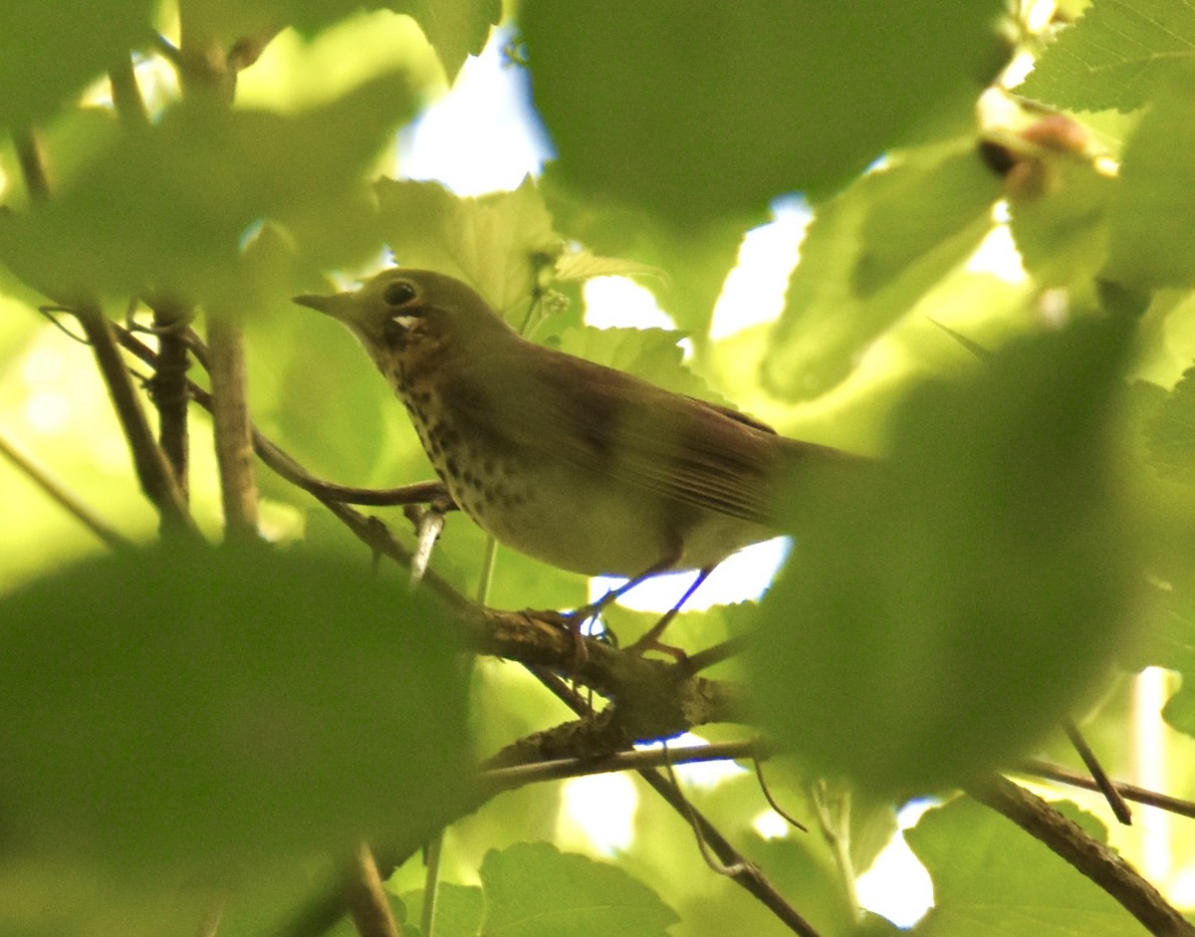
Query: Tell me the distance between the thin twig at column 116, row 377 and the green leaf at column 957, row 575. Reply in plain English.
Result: In the real scene, the thin twig at column 116, row 377 and the green leaf at column 957, row 575 are separated by 224mm, point to point.
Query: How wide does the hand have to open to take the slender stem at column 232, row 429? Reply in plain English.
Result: The slender stem at column 232, row 429 is roughly 9mm across.
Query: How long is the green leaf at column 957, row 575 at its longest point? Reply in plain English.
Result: The true length of the green leaf at column 957, row 575, not its pixel size, is 81mm.
